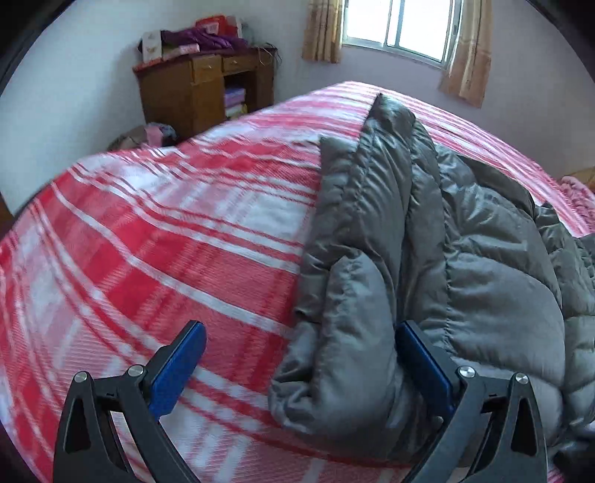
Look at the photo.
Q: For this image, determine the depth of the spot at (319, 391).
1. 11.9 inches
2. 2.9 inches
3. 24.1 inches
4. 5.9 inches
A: 2.
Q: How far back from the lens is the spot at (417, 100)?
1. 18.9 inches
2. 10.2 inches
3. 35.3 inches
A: 3.
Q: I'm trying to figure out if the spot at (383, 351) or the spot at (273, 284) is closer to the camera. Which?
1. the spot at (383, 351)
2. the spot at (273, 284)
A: 1.
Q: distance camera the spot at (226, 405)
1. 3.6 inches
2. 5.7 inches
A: 1.
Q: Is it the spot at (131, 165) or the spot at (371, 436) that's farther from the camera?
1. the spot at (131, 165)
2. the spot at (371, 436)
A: 1.
